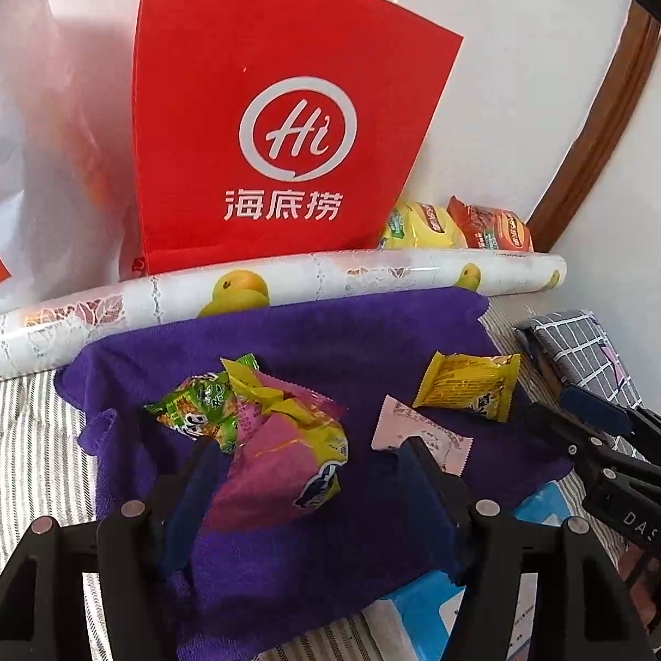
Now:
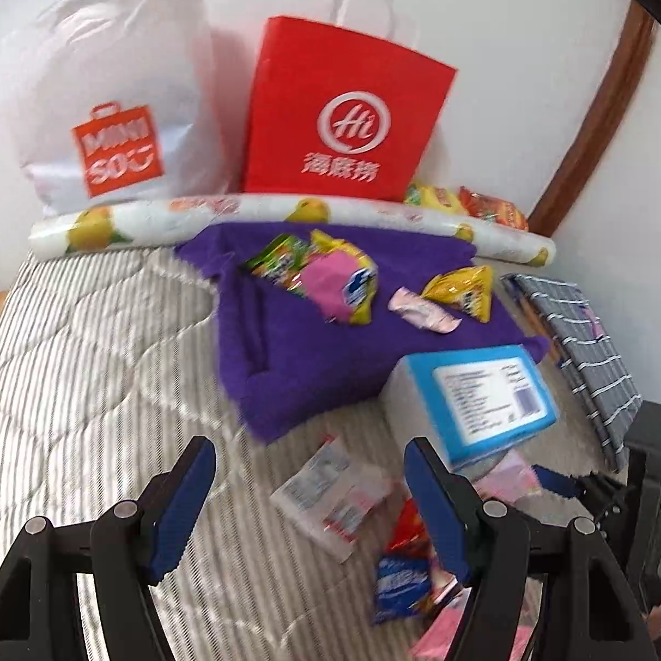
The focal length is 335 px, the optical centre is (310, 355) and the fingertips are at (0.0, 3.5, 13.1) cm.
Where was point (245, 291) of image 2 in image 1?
[139, 480]
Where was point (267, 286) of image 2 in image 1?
[181, 440]
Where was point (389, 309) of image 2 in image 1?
[374, 448]
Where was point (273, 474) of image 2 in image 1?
out of view
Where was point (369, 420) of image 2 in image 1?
[347, 641]
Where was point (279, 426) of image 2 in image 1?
out of view
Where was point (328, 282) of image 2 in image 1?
[271, 501]
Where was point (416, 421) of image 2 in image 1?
out of view
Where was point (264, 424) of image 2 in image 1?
out of view
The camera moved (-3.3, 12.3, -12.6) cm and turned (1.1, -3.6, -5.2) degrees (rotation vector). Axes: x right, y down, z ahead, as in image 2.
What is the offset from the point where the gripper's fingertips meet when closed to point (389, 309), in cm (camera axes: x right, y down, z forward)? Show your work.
In image 1: (374, 448)
Lens distortion: small
Without the rotation = (374, 448) rotated by (-1.1, 3.6, 5.2) degrees = (387, 463)
Parallax in y = 463 − 309 = 154 px
Pixels from centre = 463 − 355 = 108 px
Depth = (focal length × move down − pixels from centre × move ahead) / parallax = (335 × 12.3 − 108 × (-12.6)) / 154 = (4120.5 − (-1360.8)) / 154 = 5481.3 / 154 = 35.6 cm
Right of the camera ≈ 8.7 cm
Down from the camera ≈ -5.1 cm
From the fingertips = (right, down, depth) − fingertips = (8.7, -5.1, 35.6) − (0.0, 3.5, 13.1) = (8.7, -8.6, 22.5) cm
Is that point where the fingertips would close? no
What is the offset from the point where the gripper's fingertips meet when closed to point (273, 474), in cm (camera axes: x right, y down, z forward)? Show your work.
In image 1: out of view, so can't triangulate
Estimated depth ≈ 23.0 cm
Right of the camera ≈ -2.6 cm
Down from the camera ≈ 8.6 cm
From the fingertips = (right, down, depth) − fingertips = (-2.6, 8.6, 23.0) − (0.0, 3.5, 13.1) = (-2.6, 5.1, 9.9) cm
Is that point where the fingertips would close? no
